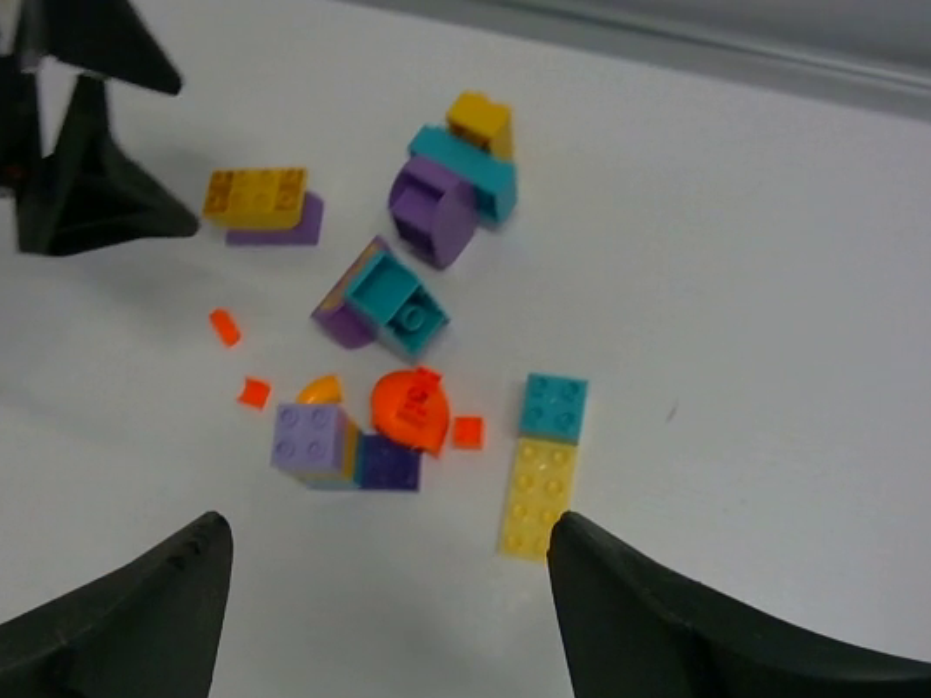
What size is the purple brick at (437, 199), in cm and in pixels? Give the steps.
True span ≈ 4.9 cm
Edge pixels: (410, 246), (453, 174)
Span in the image = √((453 − 410)² + (246 − 174)²) = 84 px
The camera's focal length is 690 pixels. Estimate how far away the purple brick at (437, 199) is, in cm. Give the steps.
Depth = focal length × true span / span in the image = 690 × 4.9 / 84 = 40.3 cm
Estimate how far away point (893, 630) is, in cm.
32.0
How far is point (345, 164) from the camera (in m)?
0.454
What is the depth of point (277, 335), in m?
0.429
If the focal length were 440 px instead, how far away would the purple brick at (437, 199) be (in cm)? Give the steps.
Depth = focal length × true span / span in the image = 440 × 4.9 / 84 = 25.7 cm
